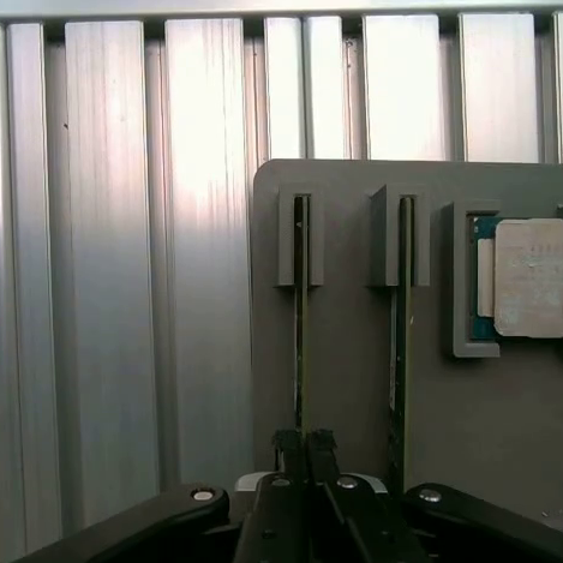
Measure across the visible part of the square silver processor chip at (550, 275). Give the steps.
Physical size: about 4.3 cm
Endpoints: (550, 219), (550, 337)
Size in the image = 337 - 219 = 118 px
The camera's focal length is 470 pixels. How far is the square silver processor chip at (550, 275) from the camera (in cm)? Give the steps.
Depth = focal length * physical size / size in the image = 470 * 4.3 / 118 = 17.1 cm
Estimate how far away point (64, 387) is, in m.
0.186
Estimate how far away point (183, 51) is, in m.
0.187
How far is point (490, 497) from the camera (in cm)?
18.3
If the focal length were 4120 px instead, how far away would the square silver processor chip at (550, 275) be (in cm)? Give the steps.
Depth = focal length * physical size / size in the image = 4120 * 4.3 / 118 = 150.1 cm
